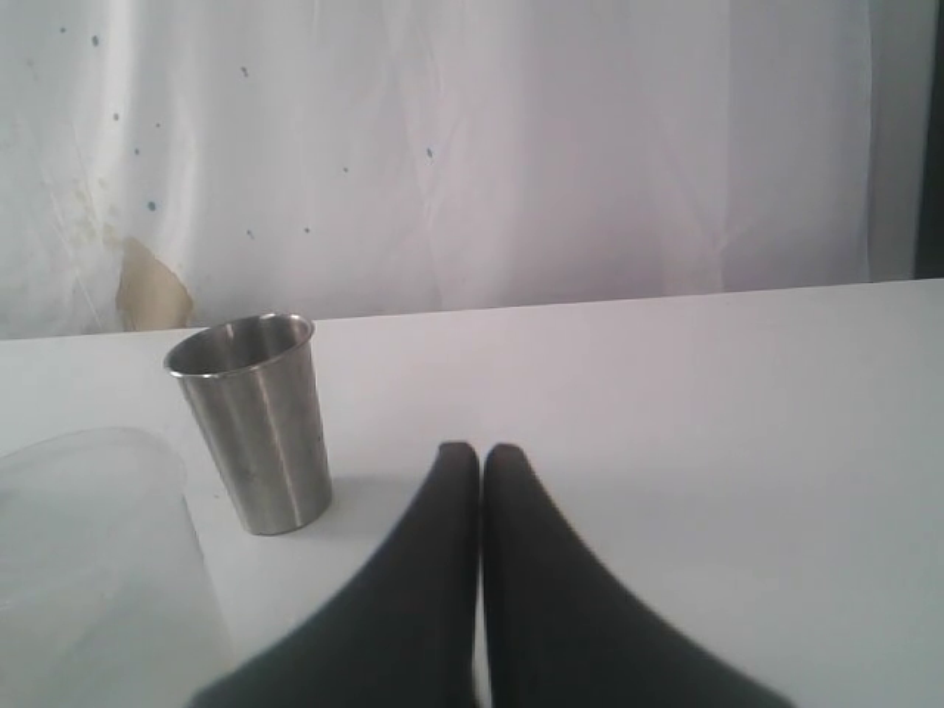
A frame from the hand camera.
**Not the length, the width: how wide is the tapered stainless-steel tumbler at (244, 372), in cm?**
6.3 centimetres

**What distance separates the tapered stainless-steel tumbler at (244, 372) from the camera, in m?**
0.364 metres

